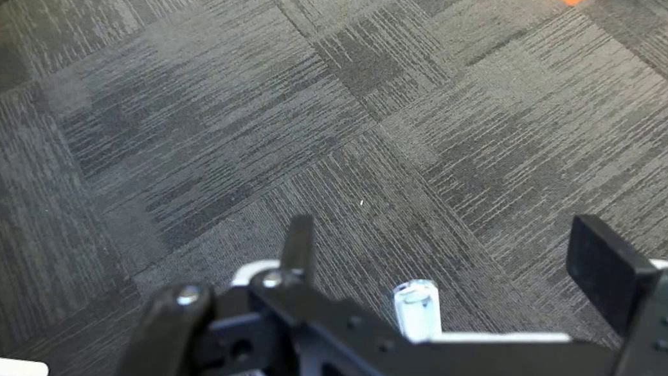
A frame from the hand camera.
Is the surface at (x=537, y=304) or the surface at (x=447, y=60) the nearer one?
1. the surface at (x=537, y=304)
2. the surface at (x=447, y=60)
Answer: 1
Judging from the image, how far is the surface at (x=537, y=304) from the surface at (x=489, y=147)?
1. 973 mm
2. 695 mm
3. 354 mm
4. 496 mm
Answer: 3
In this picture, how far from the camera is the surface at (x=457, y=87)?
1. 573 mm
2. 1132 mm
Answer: 2
